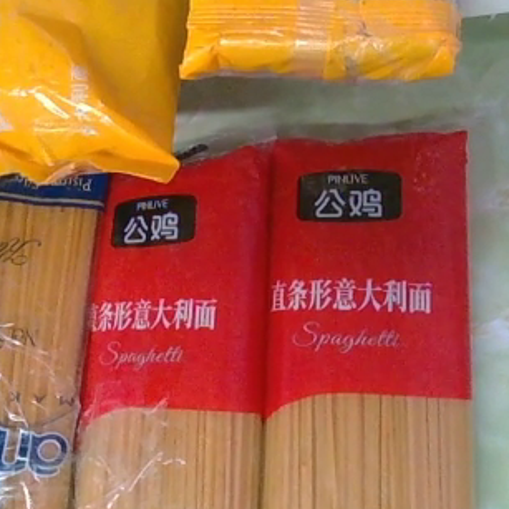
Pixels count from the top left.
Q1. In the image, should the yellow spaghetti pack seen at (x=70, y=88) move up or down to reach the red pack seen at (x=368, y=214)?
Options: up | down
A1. down

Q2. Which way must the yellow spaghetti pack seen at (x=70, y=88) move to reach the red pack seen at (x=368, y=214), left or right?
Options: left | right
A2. right

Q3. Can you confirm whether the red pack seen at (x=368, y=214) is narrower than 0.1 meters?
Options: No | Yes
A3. Yes

